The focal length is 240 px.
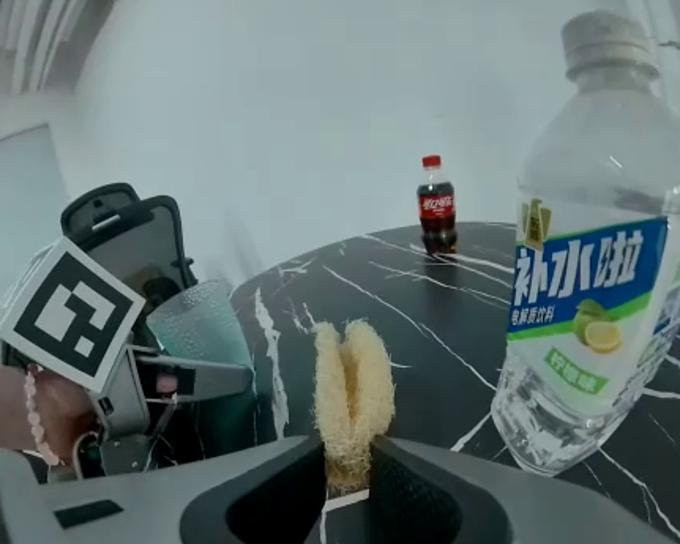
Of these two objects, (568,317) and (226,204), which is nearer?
(568,317)

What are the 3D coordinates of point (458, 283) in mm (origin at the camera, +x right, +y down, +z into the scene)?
(156, 11, 296)

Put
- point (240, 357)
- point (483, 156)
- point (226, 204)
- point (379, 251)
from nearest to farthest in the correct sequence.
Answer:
point (240, 357)
point (379, 251)
point (483, 156)
point (226, 204)

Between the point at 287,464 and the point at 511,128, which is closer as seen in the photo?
the point at 287,464

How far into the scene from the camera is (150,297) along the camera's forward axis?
30.64 inches

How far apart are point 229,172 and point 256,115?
0.939 feet

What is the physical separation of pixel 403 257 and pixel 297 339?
0.250 meters

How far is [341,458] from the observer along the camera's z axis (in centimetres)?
8.3

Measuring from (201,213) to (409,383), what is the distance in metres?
1.364

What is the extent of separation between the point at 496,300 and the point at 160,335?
335mm

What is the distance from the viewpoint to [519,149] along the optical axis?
0.550 meters

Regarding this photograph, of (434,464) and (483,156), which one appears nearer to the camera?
(434,464)

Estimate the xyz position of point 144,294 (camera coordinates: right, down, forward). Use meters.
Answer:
(-0.749, 0.053, 0.773)

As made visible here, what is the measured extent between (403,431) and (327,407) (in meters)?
0.070

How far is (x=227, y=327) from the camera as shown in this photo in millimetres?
200

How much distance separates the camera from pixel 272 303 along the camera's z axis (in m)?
0.381

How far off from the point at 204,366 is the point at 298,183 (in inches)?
34.13

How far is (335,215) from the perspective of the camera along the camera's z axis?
90.9 centimetres

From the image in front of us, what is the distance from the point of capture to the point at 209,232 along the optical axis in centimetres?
123.3

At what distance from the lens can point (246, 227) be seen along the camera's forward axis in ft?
3.673

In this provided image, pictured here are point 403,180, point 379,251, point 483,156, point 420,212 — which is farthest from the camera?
point 403,180

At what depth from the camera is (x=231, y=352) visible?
0.656 feet

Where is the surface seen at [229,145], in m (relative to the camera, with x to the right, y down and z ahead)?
(-0.473, -0.562, 0.969)
